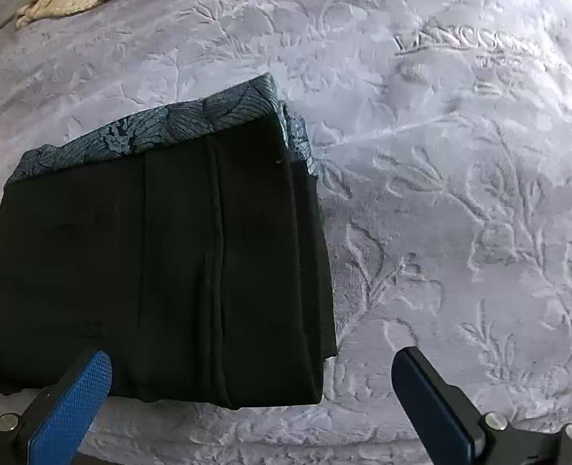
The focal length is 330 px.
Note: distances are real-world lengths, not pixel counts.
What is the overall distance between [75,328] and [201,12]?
360 millimetres

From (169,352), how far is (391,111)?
242mm

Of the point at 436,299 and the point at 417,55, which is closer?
the point at 436,299

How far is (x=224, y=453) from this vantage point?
195mm

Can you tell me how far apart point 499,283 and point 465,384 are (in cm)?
7.0

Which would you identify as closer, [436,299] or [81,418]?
[81,418]

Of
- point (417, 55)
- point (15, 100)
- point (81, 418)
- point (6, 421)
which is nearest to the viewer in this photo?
point (6, 421)

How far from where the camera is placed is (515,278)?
0.189m

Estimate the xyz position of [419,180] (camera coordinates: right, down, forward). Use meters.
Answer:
(0.089, -0.035, 0.209)

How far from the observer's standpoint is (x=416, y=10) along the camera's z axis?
28.4 centimetres

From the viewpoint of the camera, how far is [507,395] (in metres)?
0.170

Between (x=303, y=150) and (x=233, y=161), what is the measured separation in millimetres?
44

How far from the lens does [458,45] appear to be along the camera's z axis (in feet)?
0.870

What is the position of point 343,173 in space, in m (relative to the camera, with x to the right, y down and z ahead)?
(0.040, -0.041, 0.229)

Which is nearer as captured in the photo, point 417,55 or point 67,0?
point 417,55

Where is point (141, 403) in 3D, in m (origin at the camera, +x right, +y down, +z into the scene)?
(-0.104, 0.124, 0.204)

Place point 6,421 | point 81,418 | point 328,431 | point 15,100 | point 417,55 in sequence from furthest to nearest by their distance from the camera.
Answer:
point 15,100 → point 417,55 → point 328,431 → point 81,418 → point 6,421

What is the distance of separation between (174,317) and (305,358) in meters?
0.075

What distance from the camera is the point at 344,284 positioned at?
0.217 metres

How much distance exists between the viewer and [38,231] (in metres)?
0.205

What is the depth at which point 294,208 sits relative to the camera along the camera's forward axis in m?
0.176

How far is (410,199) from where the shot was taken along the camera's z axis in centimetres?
20.9

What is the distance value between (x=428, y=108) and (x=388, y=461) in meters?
0.271
